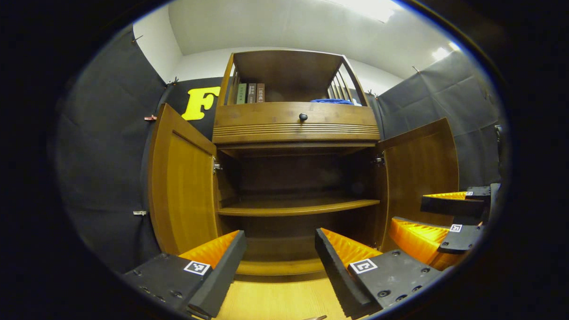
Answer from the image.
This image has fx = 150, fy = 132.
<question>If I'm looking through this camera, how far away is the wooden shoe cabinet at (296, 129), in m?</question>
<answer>approx. 0.444 meters</answer>
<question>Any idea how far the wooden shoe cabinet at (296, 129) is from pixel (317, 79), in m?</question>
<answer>approx. 0.629 meters</answer>
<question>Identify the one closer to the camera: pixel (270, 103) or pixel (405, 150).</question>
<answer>pixel (405, 150)</answer>
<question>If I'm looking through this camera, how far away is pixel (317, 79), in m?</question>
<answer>approx. 0.813 meters</answer>
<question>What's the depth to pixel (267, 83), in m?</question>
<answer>approx. 0.836 meters</answer>
